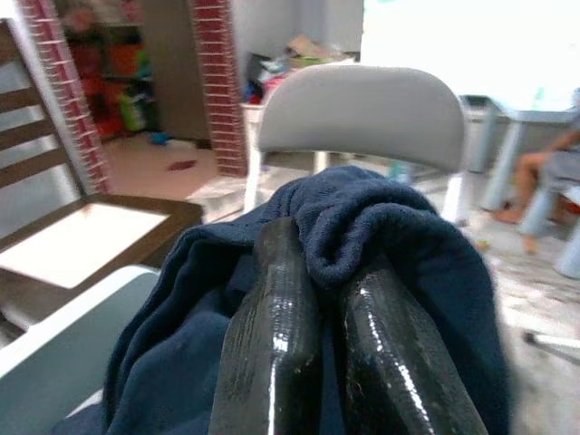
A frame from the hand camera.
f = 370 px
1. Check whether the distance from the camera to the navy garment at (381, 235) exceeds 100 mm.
No
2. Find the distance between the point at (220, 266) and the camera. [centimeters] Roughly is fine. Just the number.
12
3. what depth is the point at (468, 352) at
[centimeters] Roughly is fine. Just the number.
9
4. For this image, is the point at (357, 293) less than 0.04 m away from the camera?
No
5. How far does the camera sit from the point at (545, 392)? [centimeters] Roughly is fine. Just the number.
92
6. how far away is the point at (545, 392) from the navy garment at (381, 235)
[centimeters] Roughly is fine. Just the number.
114
